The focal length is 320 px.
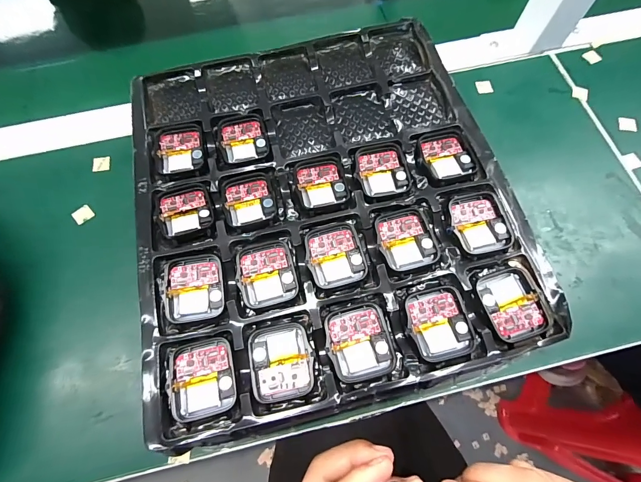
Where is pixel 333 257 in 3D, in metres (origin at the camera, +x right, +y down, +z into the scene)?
(0.009, 0.012, 0.223)

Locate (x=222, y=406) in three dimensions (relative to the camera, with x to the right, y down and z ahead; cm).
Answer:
(-5.7, 9.6, 18.8)

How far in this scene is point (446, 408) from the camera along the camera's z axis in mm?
887

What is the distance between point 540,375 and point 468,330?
2.499ft

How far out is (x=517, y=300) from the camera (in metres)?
0.207

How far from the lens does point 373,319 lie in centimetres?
20.1

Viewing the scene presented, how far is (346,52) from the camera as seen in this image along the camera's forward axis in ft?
0.961

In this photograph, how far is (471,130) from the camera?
9.89 inches

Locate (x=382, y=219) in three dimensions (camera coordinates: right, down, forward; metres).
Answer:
(0.043, -0.015, 0.228)

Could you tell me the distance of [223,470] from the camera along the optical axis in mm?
814

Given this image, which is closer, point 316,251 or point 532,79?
point 316,251

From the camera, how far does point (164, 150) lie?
255mm

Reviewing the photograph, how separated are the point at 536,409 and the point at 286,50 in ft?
2.982

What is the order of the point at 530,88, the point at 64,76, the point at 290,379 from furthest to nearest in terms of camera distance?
the point at 64,76 > the point at 530,88 > the point at 290,379

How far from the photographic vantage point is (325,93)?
26.7cm

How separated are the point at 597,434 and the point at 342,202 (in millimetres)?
806

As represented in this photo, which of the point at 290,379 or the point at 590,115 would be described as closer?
the point at 290,379

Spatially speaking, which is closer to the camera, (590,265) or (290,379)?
(290,379)

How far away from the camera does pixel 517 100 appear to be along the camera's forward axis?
33.7 cm

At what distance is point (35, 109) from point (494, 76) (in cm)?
111.4

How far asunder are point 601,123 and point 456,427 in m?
0.821

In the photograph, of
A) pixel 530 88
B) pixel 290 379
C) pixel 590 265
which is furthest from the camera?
pixel 530 88

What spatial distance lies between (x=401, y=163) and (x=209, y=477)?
92.6cm
